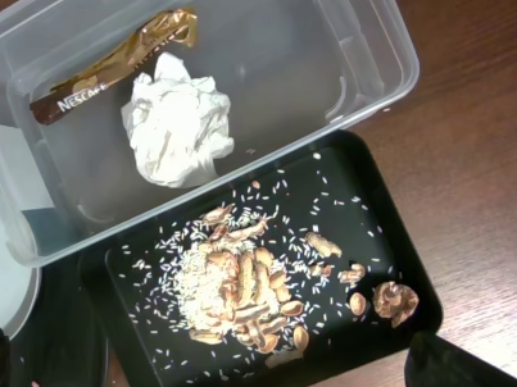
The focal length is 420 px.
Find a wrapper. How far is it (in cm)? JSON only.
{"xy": [108, 62], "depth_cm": 38.5}
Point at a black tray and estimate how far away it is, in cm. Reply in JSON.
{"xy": [376, 227], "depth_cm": 37.0}
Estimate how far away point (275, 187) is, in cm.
38.3
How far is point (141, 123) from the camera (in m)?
0.349
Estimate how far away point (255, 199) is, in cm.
38.6
